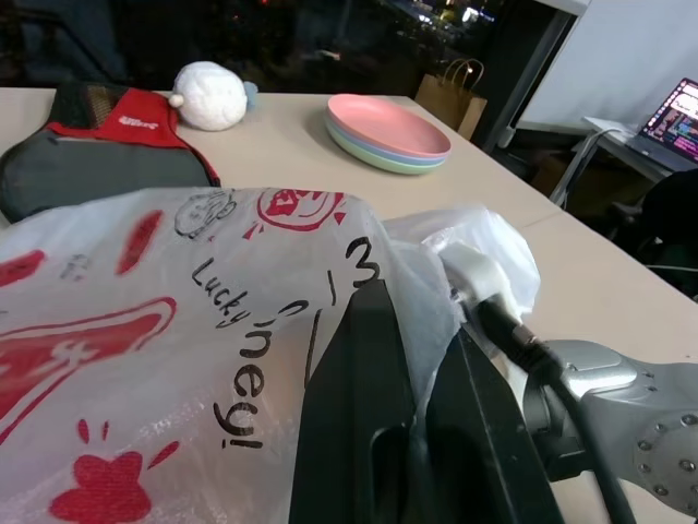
Quick one: depth of the spot at (564, 347)?
[A] 20.9 cm
[B] 34.8 cm
A
How much distance lies between the spot at (315, 383) and the spot at (269, 217), point to point?
[A] 34.7 cm
[B] 10.8 cm
[C] 19.4 cm
B
Which one is more in the foreground, the spot at (482, 229) or the spot at (153, 326)?
[A] the spot at (153, 326)
[B] the spot at (482, 229)
B
Guess how far the spot at (71, 479) is from the lens.
[A] 44.4 cm
[B] 23.3 cm
[C] 12.3 cm
C
Compute the depth of the spot at (374, 146) in camera coordinates.
[A] 26.3 cm
[B] 249.9 cm
[C] 117.9 cm
[D] 55.7 cm
D
Which sits in front relative to the camera, the spot at (315, 383) or the spot at (269, 217)?
[A] the spot at (269, 217)
[B] the spot at (315, 383)
B
